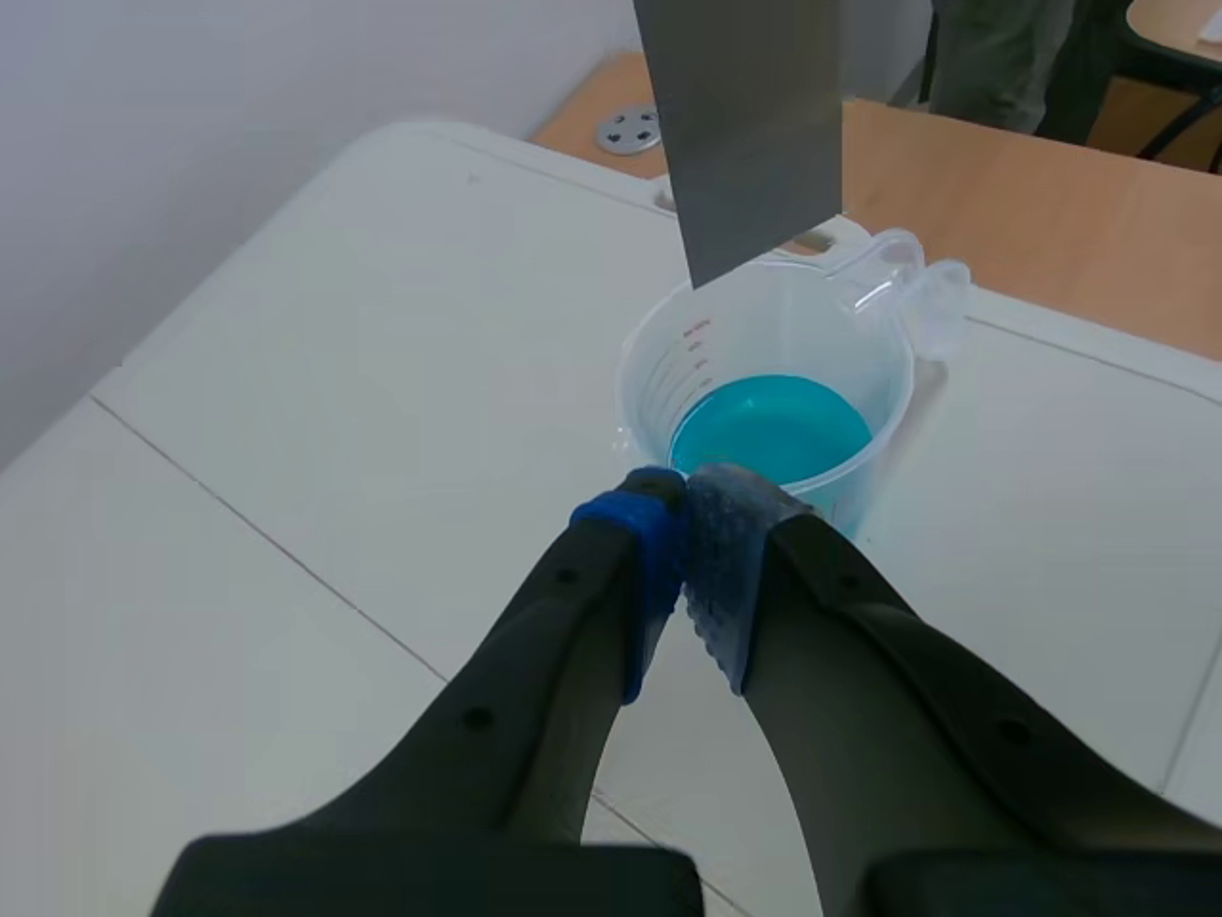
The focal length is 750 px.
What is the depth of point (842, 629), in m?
0.084
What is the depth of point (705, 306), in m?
0.276
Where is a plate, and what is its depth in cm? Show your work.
Pixel: (743, 119)
Opposite edges: (664, 144), (841, 140)
Apparent size = sqrt((841 - 664)**2 + (144 - 140)**2) = 177 px
Physical size ~ 5.0 cm
Depth = focal length * physical size / apparent size = 750 * 5.0 / 177 = 21.2 cm
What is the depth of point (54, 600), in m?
0.360
